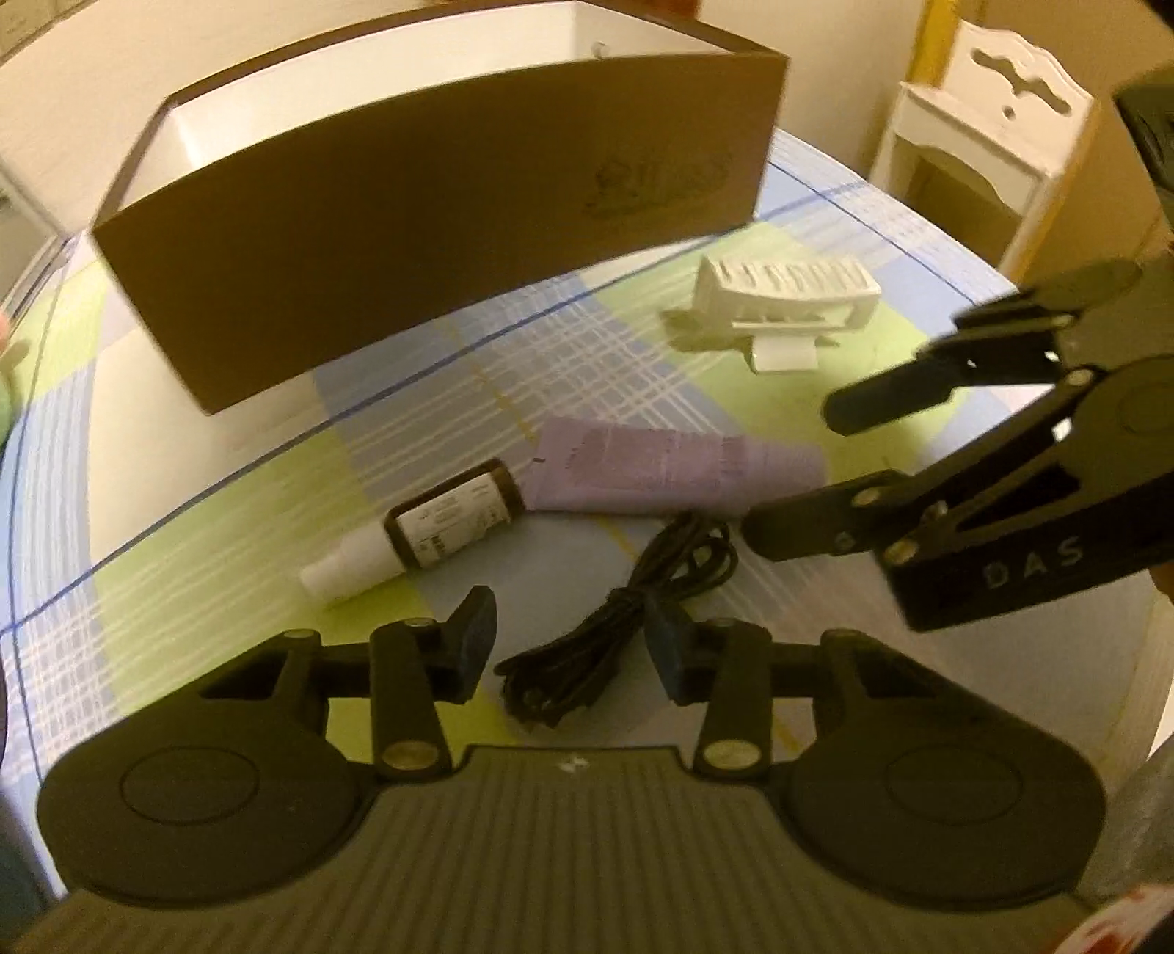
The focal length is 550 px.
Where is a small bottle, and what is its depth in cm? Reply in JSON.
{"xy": [462, 508], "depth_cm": 18.2}
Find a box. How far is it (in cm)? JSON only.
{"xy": [356, 183], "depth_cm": 18.3}
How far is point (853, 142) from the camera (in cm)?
111.7
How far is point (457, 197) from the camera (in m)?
0.212
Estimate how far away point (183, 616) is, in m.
0.176
